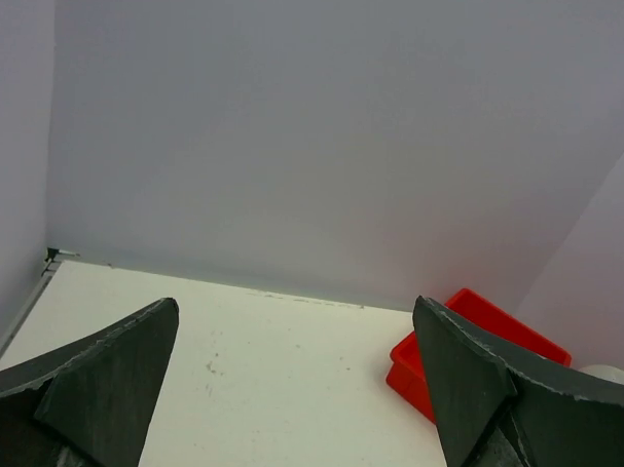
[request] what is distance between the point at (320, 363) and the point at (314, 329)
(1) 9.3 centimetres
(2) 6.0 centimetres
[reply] (1)
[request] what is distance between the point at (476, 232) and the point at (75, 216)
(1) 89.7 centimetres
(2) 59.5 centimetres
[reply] (1)
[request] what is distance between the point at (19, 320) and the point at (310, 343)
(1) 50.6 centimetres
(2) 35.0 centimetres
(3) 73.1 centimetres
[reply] (1)
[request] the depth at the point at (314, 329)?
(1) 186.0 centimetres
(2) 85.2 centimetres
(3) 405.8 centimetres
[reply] (2)
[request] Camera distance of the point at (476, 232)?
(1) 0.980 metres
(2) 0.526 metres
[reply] (1)
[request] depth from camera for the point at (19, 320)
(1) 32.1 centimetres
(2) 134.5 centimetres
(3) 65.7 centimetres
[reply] (3)
